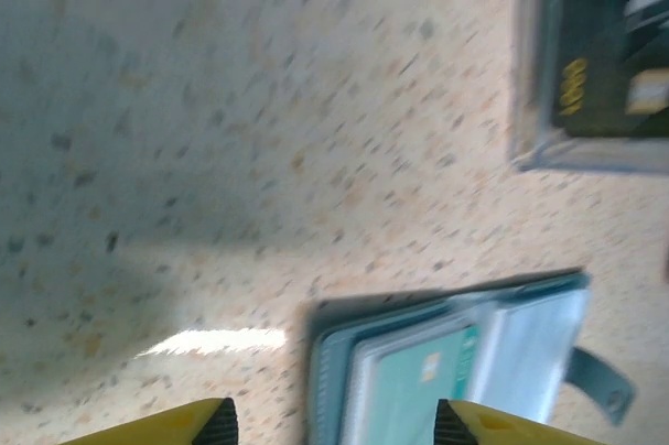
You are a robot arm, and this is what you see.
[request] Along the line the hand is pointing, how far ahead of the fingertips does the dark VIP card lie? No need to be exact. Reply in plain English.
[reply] Looking down the gripper's axis, the fingertips are behind the dark VIP card by 72 mm.
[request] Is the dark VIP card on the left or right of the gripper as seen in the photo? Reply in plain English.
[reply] For alignment with the dark VIP card, the direction of travel is right.
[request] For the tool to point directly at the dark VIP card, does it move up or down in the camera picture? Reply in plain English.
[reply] Going by the hand-eye camera, the hand must shift toward the dark VIP card up.
